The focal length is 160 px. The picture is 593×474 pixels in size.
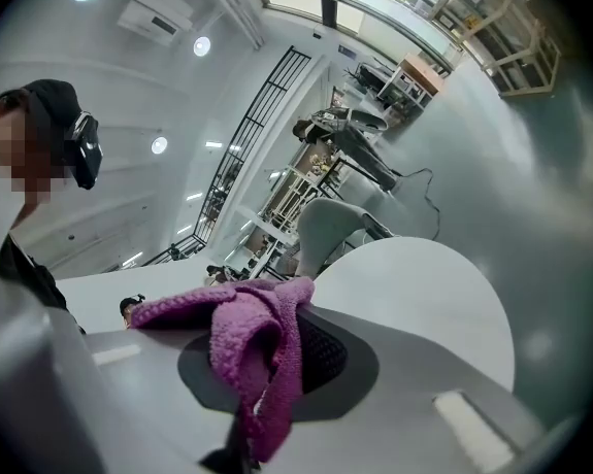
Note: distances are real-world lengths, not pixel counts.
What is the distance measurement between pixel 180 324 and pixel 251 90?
219.50 inches

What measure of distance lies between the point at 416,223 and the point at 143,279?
435.2 centimetres

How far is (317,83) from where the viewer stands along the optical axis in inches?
130.16

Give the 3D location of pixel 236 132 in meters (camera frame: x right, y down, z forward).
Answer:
(-1.837, -3.281, 4.072)

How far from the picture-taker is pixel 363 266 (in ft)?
1.074

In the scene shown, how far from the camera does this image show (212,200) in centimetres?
505.2

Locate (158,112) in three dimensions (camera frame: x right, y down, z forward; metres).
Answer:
(-3.591, -3.258, 2.459)

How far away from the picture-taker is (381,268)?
278mm

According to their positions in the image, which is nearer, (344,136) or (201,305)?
(201,305)

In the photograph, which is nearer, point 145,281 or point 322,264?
point 322,264

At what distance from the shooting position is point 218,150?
15.167 feet

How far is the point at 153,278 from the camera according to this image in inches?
97.34

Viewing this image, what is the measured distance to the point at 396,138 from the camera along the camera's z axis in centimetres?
233.8

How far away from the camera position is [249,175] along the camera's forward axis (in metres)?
4.431

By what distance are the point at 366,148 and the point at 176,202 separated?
5.993 m

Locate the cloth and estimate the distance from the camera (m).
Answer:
(255, 356), 0.070 m

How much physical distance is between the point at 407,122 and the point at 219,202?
18.874 ft

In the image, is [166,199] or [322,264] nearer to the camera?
[322,264]
